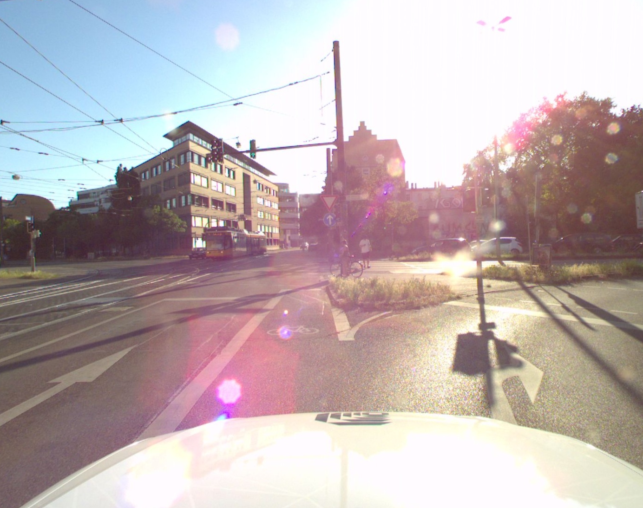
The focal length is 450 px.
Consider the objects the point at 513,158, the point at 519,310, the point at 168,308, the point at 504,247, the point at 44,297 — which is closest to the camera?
the point at 519,310

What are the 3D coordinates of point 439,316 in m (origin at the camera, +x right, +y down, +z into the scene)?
(2.26, 1.17, 8.42)

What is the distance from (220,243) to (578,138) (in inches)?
1635

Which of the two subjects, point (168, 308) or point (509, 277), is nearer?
point (168, 308)

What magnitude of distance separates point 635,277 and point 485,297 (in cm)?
774

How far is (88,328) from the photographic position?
8.17 metres

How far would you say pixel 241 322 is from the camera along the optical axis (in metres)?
8.55

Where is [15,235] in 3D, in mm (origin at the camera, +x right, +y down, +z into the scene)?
(-51456, -3184, 79277)

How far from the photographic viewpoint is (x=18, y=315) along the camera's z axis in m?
10.2

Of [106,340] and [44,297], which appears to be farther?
[44,297]

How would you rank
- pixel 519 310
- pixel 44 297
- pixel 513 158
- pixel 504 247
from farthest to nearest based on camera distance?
1. pixel 513 158
2. pixel 504 247
3. pixel 44 297
4. pixel 519 310

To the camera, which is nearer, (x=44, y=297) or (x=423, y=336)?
(x=423, y=336)

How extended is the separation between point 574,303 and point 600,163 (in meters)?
49.2

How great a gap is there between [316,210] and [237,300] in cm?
4389

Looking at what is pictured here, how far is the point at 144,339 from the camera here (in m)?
7.12

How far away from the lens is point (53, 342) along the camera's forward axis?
691cm

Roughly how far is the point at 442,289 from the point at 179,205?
72657 mm

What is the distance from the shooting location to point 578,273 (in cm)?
1518

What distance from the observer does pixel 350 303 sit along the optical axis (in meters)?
10.5

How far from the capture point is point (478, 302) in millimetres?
10250

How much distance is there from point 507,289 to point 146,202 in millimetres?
63149

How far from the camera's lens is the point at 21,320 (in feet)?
30.5

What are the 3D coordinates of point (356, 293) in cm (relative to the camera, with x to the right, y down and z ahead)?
(88, 94, 1086)
